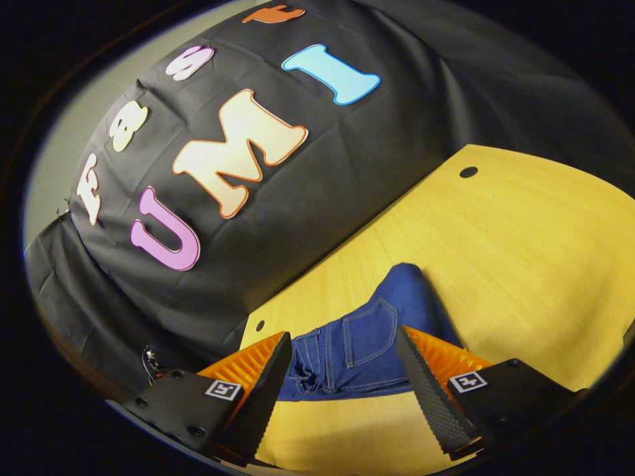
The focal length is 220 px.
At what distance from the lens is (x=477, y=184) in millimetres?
384

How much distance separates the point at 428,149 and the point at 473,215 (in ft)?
0.973

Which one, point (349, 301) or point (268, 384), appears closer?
point (268, 384)

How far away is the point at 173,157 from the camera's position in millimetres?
497

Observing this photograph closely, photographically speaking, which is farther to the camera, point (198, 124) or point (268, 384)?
point (198, 124)

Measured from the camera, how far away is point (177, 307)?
68.9 centimetres

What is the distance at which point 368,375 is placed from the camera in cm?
25.5

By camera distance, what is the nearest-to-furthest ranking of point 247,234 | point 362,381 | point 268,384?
point 268,384 < point 362,381 < point 247,234

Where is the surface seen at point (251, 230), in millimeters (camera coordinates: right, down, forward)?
(-191, -25, 593)

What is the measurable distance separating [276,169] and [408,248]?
39.8 centimetres

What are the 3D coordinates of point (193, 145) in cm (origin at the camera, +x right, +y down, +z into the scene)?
(-37.4, -30.7, 49.0)

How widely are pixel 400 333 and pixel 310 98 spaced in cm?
60.1

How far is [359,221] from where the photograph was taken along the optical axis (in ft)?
1.967

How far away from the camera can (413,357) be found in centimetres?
9.5

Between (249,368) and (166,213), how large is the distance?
0.659m

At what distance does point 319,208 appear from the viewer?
57.8 cm

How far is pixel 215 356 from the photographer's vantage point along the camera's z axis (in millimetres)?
795

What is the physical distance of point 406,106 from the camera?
448 millimetres

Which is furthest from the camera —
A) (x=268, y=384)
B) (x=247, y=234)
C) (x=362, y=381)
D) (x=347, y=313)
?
(x=247, y=234)

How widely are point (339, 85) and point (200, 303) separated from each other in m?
0.934

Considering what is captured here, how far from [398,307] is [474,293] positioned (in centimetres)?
12.4

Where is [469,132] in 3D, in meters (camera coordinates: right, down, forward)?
(0.474, -0.398, 0.470)

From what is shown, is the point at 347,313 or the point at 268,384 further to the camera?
the point at 347,313
